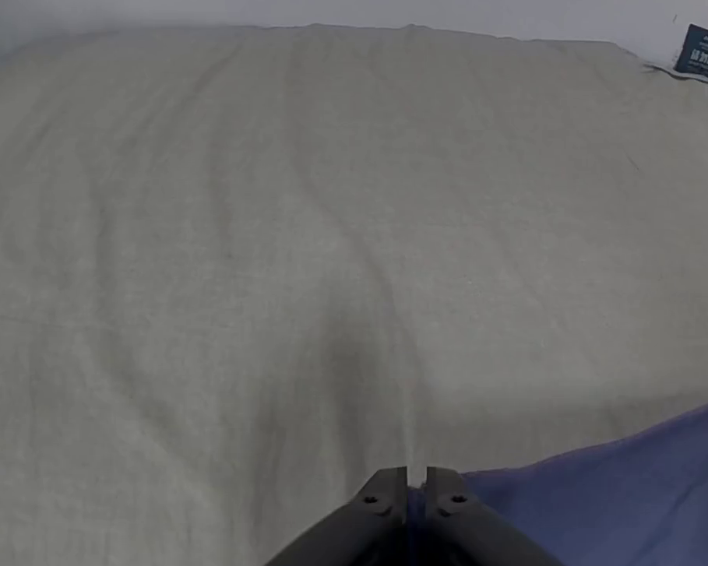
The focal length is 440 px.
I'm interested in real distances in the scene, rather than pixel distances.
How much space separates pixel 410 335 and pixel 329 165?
0.19 m

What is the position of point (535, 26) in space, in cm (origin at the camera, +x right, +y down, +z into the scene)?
(36.6, -54.5, 77.3)

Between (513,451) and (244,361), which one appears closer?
(513,451)

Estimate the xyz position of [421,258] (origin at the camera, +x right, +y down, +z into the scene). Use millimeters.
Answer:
(49, -18, 319)

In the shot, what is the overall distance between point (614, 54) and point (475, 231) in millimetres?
732

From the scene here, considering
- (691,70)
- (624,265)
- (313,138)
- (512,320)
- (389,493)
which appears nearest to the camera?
(389,493)

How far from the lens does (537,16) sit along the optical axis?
75.6cm

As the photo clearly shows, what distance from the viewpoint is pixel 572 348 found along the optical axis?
0.27 metres

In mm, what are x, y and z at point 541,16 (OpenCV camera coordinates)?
(375, -563, 756)

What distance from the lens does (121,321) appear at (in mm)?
281

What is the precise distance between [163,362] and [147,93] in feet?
1.38

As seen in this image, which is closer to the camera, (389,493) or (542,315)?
(389,493)

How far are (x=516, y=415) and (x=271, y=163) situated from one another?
0.30 meters

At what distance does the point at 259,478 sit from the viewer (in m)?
0.22

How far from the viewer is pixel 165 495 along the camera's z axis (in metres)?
0.21

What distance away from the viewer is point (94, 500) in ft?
0.67

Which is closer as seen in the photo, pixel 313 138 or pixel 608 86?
pixel 313 138

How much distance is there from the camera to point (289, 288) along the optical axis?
0.30 meters

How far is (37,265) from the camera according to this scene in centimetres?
31.2

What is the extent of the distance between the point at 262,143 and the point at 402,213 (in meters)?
0.17

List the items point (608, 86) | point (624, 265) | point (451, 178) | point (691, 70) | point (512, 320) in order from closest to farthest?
1. point (512, 320)
2. point (624, 265)
3. point (451, 178)
4. point (608, 86)
5. point (691, 70)

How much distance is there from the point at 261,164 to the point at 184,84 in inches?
9.91

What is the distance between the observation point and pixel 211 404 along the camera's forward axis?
0.24 meters
